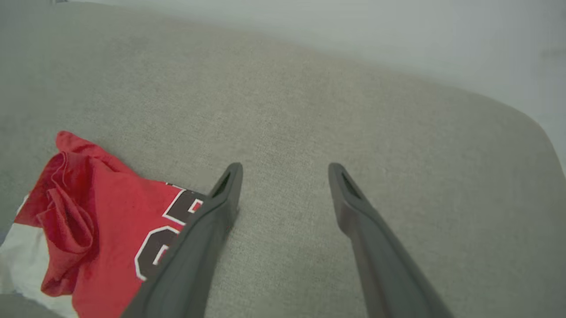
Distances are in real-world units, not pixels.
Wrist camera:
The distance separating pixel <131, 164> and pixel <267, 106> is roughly 0.184 m.
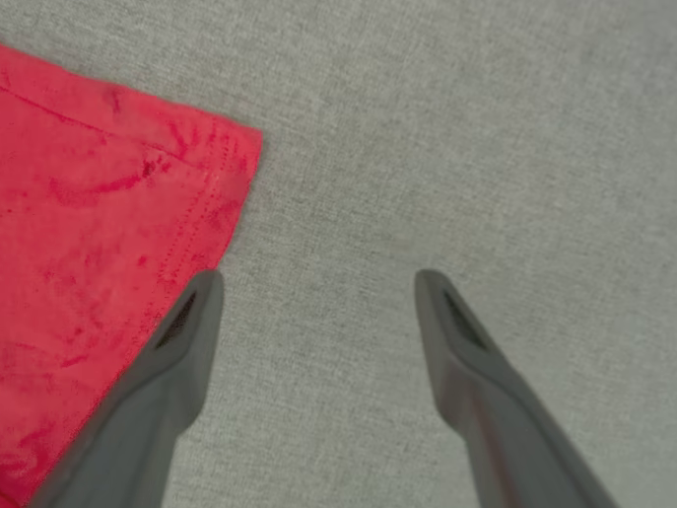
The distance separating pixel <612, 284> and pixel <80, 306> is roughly 0.221 m.
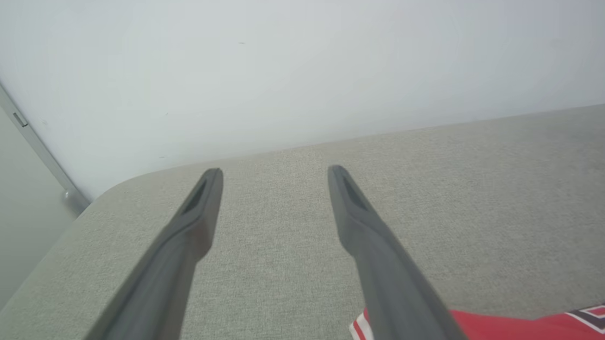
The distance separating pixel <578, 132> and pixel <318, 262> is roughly 0.424 m.
